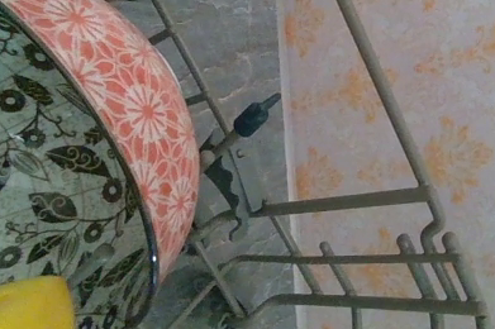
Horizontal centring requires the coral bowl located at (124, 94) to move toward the right.
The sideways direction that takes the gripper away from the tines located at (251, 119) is right.
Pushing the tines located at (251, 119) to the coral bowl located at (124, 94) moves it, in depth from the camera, closer
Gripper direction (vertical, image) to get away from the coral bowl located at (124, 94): down.
